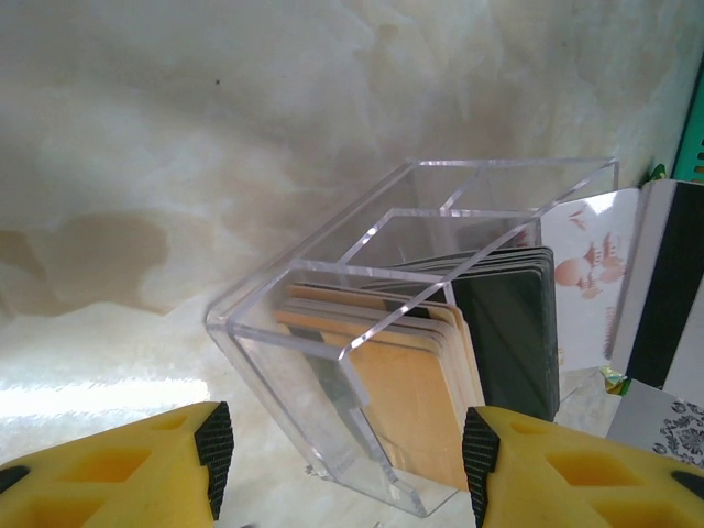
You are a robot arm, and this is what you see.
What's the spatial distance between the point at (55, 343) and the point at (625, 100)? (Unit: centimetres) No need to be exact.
32 centimetres
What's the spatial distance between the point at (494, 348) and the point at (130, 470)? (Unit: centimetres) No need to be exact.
11 centimetres
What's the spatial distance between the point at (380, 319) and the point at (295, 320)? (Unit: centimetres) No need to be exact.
3 centimetres
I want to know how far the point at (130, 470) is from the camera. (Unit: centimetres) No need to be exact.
7 centimetres
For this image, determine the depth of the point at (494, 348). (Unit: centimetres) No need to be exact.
14 centimetres
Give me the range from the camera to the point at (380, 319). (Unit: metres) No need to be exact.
0.11 metres
